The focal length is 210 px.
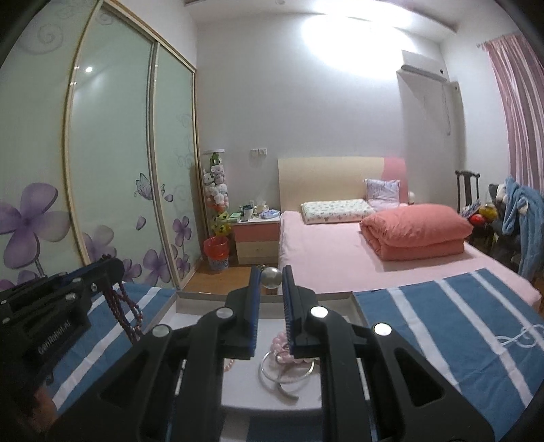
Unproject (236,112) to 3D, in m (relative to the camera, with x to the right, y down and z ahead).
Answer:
(-0.377, -1.185, 2.028)

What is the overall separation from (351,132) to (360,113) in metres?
0.27

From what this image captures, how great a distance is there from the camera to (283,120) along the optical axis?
6.642ft

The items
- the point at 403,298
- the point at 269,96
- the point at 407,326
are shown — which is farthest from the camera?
the point at 269,96

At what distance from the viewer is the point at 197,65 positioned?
6.177 feet

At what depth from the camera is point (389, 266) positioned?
983mm

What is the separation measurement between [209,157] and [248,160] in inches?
16.63

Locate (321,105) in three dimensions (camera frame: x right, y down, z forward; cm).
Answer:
(54.1, -123.9, 194.9)

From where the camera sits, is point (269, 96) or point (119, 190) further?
point (269, 96)

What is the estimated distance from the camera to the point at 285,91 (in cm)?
193.7

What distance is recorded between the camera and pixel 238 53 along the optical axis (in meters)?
1.83

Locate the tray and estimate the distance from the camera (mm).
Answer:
(190, 302), 347 mm

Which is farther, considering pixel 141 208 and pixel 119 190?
pixel 141 208

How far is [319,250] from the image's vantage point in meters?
1.27

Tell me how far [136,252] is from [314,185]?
5.676 feet

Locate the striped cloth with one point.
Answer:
(442,326)

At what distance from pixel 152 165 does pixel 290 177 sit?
132.4 cm

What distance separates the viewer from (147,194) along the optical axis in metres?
1.32

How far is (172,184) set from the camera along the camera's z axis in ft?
5.36
